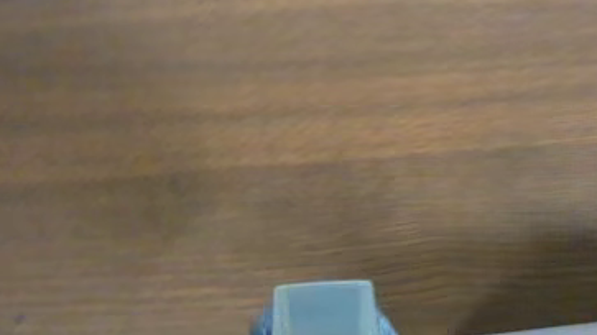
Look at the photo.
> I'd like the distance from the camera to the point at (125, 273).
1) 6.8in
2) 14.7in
2) 14.7in
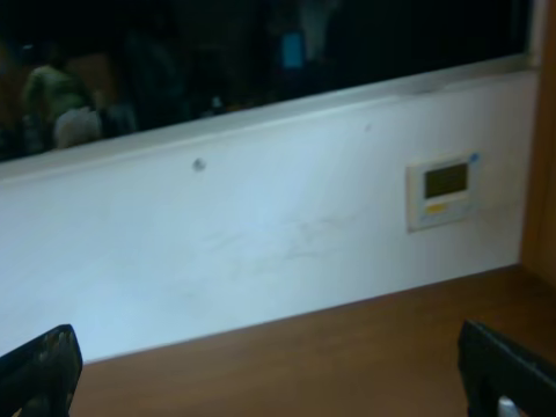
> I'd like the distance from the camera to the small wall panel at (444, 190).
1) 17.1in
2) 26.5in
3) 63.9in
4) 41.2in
2) 26.5in
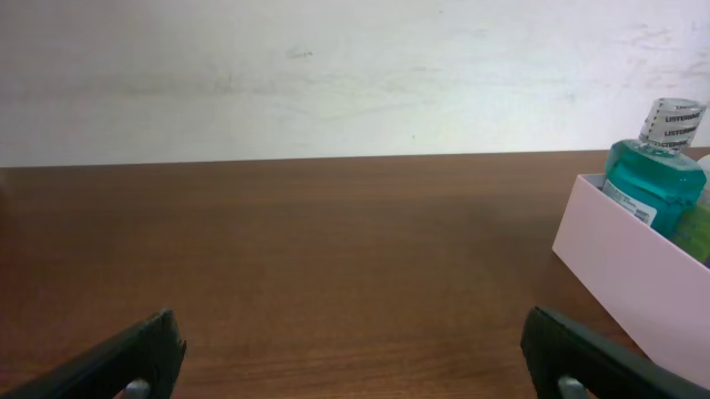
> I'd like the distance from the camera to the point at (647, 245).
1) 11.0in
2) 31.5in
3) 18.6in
1) 11.0in
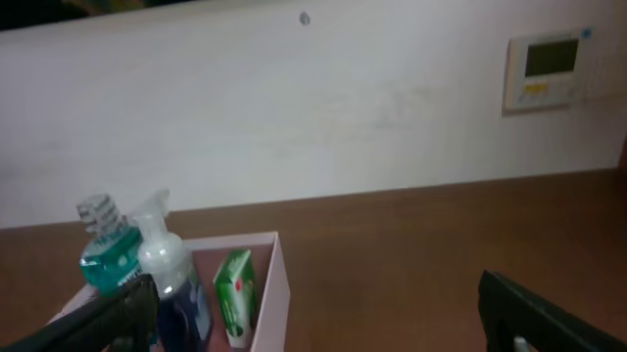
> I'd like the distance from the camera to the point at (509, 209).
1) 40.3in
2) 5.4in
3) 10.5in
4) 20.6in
4) 20.6in
